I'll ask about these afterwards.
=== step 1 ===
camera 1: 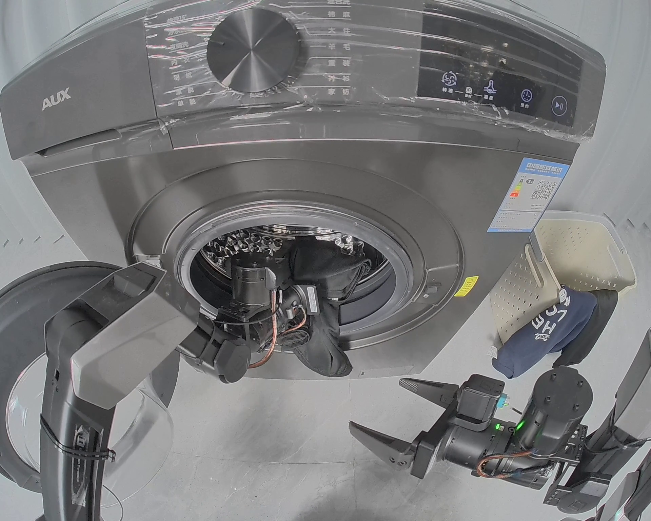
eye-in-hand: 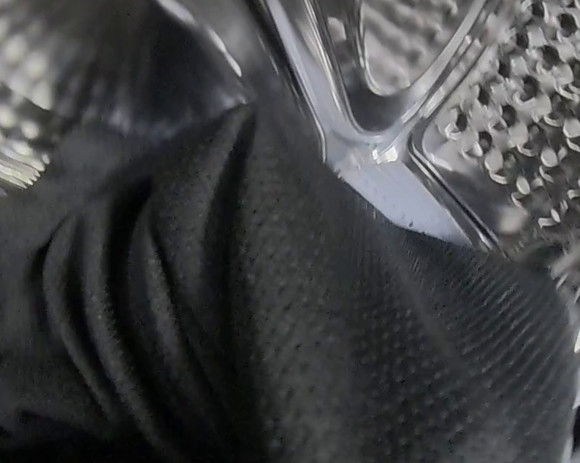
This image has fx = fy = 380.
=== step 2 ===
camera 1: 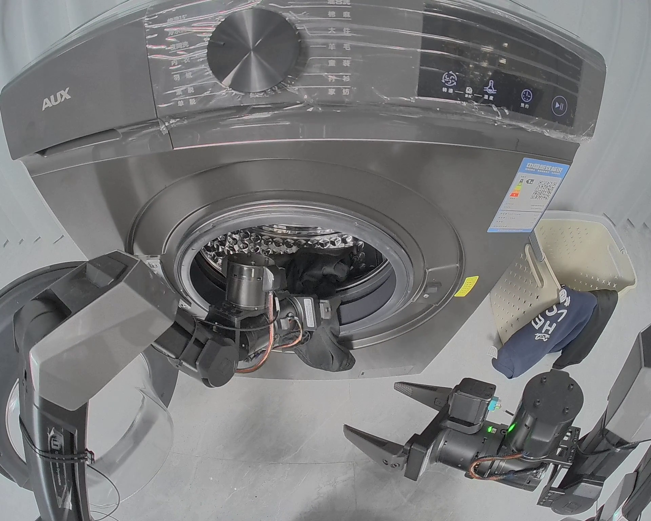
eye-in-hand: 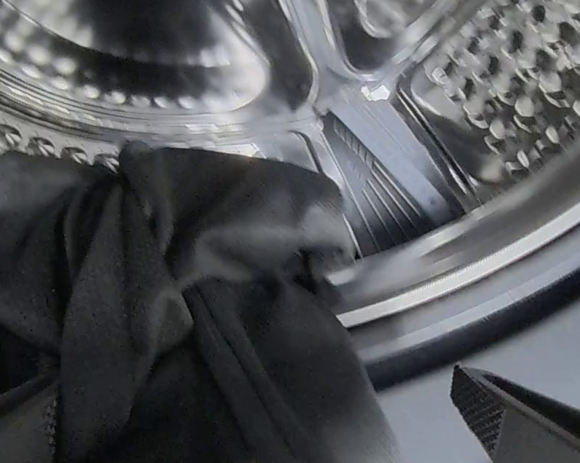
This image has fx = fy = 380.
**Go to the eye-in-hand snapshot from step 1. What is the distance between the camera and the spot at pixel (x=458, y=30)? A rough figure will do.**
roughly 282mm

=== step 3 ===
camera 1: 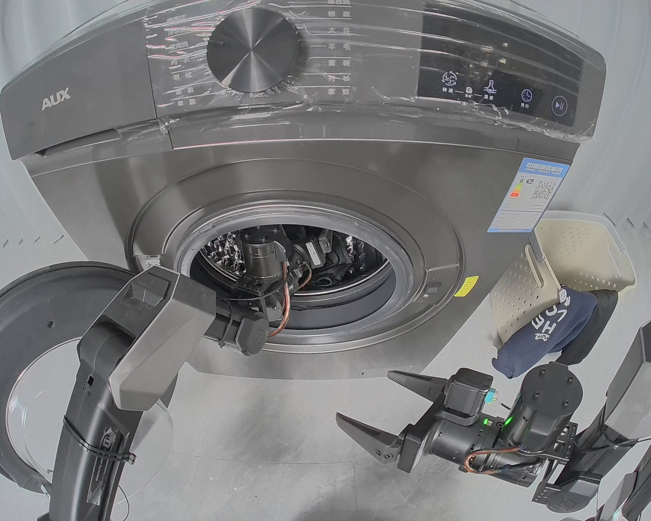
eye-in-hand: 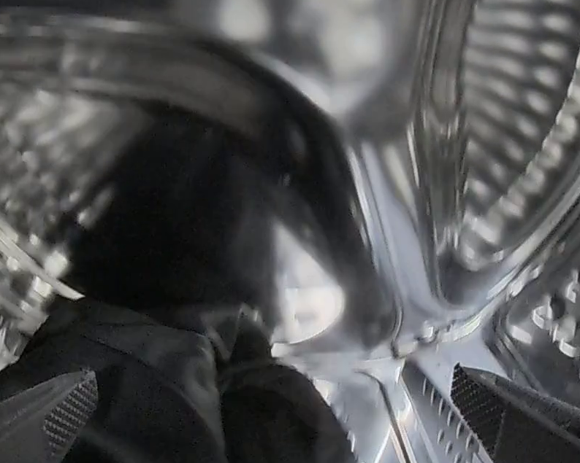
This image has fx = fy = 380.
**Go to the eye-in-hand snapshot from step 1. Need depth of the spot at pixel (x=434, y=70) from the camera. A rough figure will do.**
roughly 302mm

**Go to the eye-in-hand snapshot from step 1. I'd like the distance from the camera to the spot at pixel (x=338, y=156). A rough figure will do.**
roughly 313mm

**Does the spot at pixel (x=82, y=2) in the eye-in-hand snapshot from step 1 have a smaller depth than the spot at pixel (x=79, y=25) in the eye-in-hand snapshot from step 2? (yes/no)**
yes

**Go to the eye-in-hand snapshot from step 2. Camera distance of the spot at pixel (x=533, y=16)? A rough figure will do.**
roughly 228mm

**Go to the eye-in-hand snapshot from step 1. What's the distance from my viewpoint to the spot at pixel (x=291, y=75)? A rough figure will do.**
roughly 251mm

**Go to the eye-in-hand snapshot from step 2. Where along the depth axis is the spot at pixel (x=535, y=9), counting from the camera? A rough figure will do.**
roughly 226mm

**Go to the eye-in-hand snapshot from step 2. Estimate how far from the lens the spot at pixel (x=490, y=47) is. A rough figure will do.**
roughly 261mm

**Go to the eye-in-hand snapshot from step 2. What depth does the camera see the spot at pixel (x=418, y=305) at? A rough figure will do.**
roughly 141mm

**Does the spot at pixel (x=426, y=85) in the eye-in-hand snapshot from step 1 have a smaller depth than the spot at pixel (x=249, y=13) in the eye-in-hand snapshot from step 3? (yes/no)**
no

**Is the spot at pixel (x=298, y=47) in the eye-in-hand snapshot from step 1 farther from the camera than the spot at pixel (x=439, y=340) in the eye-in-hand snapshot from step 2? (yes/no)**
yes

